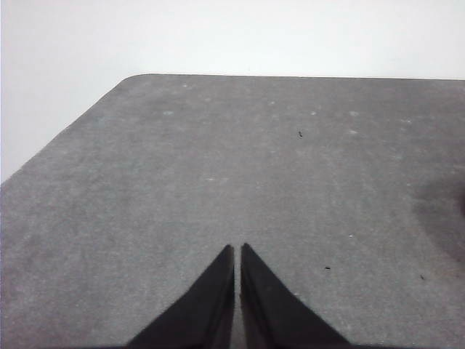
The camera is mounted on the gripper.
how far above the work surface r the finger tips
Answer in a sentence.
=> The tool tip's height over the work surface is 11.6 cm.
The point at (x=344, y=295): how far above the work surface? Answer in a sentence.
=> The point at (x=344, y=295) is 0.0 cm above the work surface.
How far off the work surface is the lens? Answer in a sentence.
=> The camera is 20.9 cm above the work surface.
